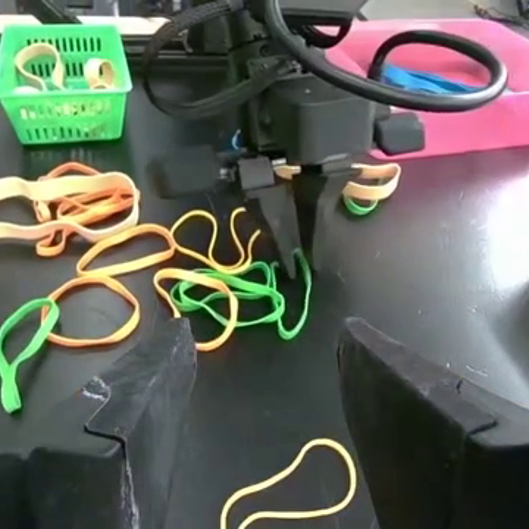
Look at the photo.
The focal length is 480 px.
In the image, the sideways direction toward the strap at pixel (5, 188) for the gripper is left.
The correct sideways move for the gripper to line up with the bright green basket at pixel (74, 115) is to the left.
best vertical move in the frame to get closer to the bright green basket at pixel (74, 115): up
